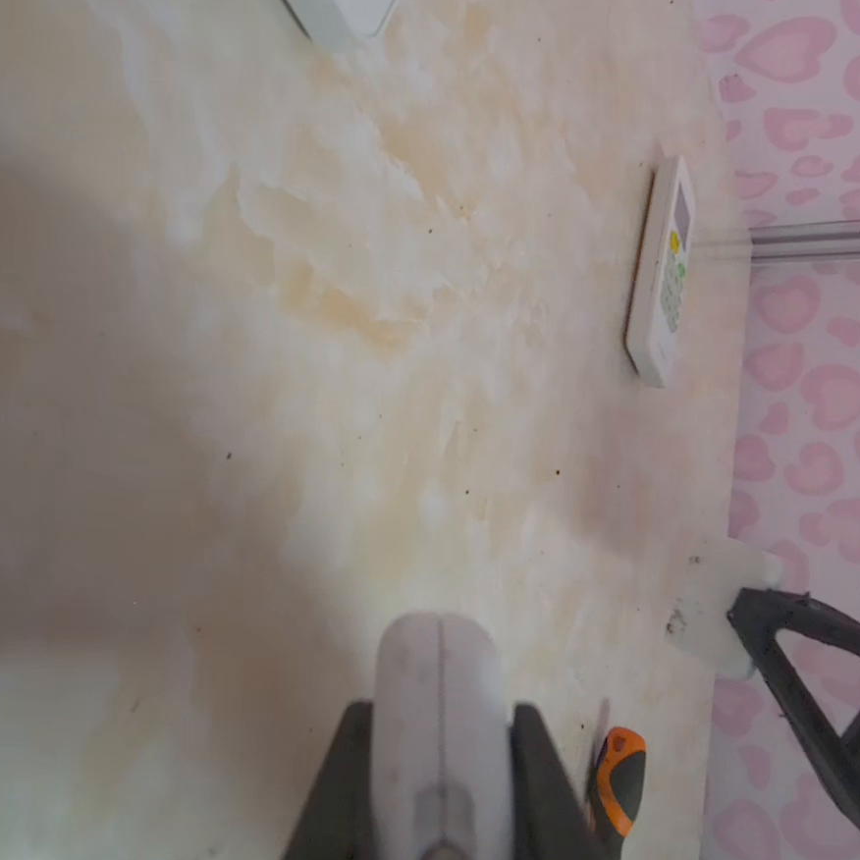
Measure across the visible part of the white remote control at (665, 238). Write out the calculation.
Real size ≈ 13.1 cm
Endpoints: (646, 382), (676, 158)
Size in pixels = √((676 − 646)² + (382 − 158)²) = 226 px
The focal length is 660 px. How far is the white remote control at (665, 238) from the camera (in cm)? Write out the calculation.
Distance from the camera = focal length × real size / size in pixels = 660 × 13.1 / 226 = 38.3 cm
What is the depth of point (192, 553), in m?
0.135
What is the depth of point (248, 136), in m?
0.144
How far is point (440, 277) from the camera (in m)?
0.210
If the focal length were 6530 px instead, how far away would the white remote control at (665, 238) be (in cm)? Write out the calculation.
Distance from the camera = focal length × real size / size in pixels = 6530 × 13.1 / 226 = 378.5 cm
